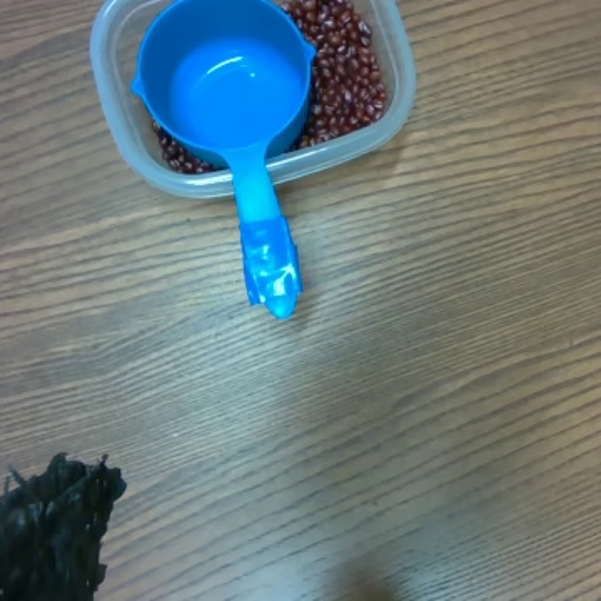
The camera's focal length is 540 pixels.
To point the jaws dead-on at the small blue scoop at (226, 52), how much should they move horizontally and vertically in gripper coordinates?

The in-plane displacement from the gripper axis to the small blue scoop at (226, 52) amounts to 0.090m to the left and 0.071m up.

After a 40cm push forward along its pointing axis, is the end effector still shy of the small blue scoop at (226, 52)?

no

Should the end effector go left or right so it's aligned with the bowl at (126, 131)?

Left for the bowl at (126, 131).

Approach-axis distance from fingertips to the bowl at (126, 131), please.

The bowl at (126, 131): 0.208m.

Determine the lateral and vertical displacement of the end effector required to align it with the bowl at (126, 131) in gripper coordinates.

To line the gripper up with the bowl at (126, 131) in its own frame, it should move 0.127m to the left and 0.035m up.

